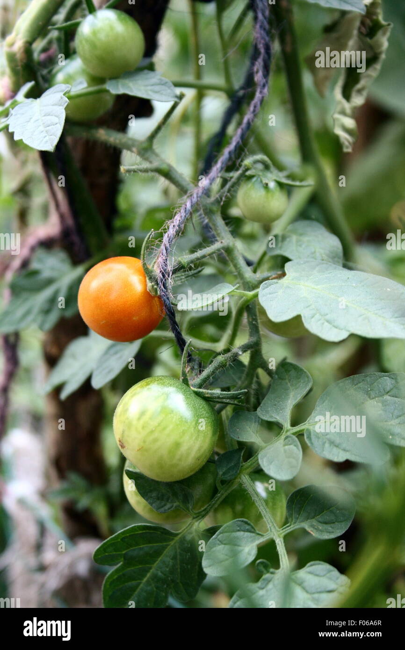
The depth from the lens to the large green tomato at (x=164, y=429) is 0.290 m.
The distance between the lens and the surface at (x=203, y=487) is 0.320 m.
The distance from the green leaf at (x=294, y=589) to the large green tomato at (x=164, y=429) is 0.078 m.
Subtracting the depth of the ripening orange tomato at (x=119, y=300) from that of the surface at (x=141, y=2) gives 0.105 m.
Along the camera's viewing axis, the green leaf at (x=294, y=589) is 0.282 m out.
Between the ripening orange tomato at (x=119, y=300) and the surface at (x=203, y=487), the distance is 0.088 m.
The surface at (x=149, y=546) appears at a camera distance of 0.316 m.
